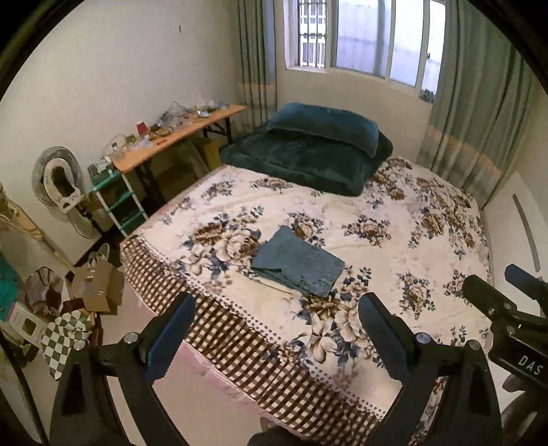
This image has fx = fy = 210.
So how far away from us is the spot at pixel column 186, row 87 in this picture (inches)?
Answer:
Estimated at 59.4 inches.
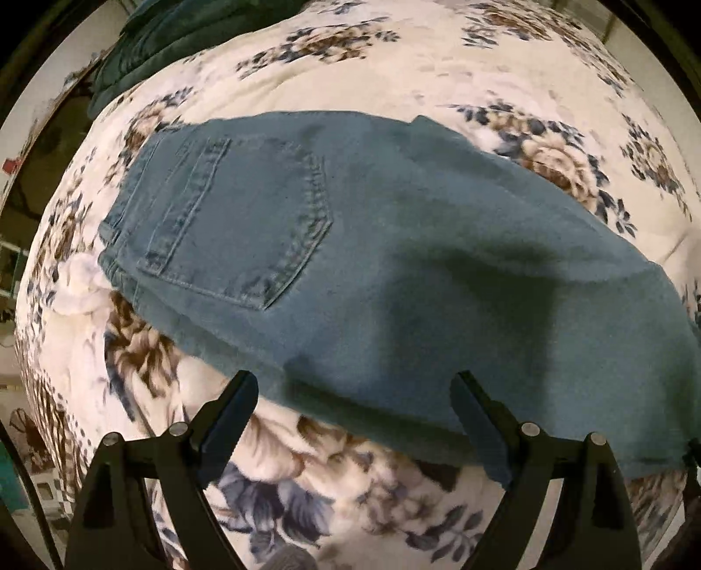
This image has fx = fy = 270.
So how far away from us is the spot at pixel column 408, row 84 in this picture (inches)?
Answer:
Estimated at 9.6 inches.
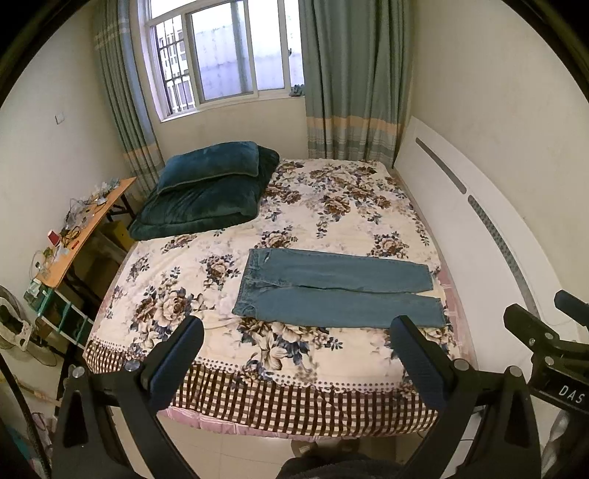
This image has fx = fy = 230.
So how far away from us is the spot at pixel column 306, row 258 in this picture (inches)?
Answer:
Estimated at 41.4 inches.
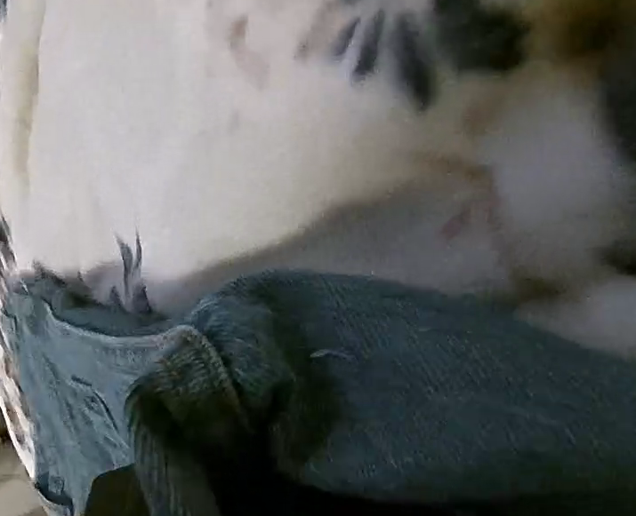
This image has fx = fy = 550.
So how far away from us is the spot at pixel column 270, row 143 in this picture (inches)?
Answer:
Estimated at 5.0 inches.
